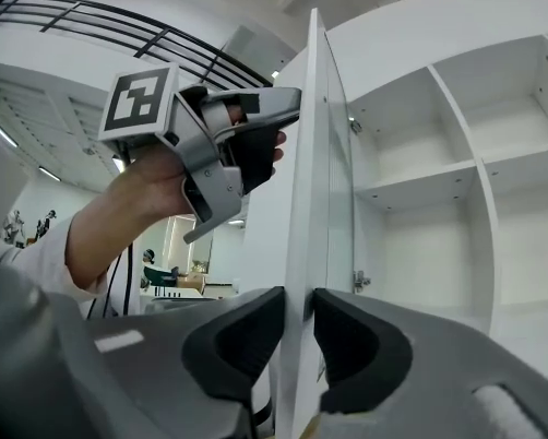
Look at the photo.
- point 212,252/point 151,275 closer to camera: point 151,275
- Euclidean point 212,252–point 447,203: 628.9 cm
- point 203,104 camera depth: 11.8 cm
- farther item, point 418,209 vs point 252,226: point 252,226
- est. distance point 418,209 to point 384,296: 29.6 cm
- closest between point 447,203 and point 384,296: point 447,203
- distance point 252,226 to point 151,275: 460.0 cm
